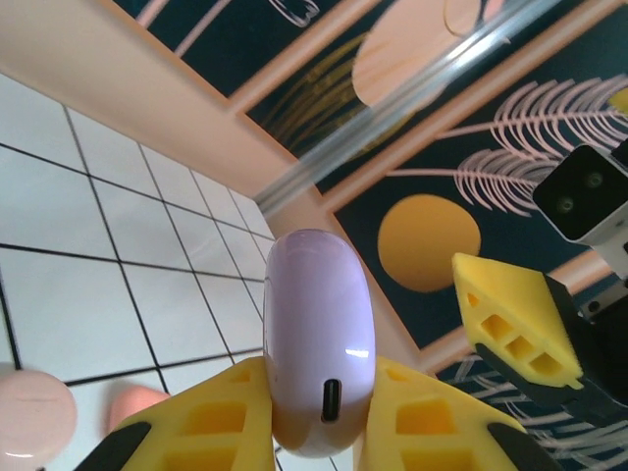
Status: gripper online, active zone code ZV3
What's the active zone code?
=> ZV3
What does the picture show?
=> A yellow gripper holds a smooth lilac oval object above a white gridded surface, with a dark patterned backdrop behind.
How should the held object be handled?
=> Grip it gently; it looks smooth
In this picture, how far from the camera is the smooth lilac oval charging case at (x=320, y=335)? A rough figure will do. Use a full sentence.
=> From the viewpoint of this photo, the smooth lilac oval charging case at (x=320, y=335) is 3 inches away.
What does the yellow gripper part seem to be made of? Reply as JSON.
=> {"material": "plastic"}
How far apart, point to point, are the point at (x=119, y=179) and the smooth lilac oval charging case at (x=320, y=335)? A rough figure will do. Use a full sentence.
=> distance from the point at (x=119, y=179) to the smooth lilac oval charging case at (x=320, y=335) is roughly 16 inches
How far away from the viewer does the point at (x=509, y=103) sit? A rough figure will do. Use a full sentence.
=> The distance from the camera to the point at (x=509, y=103) comes out to 27 inches.
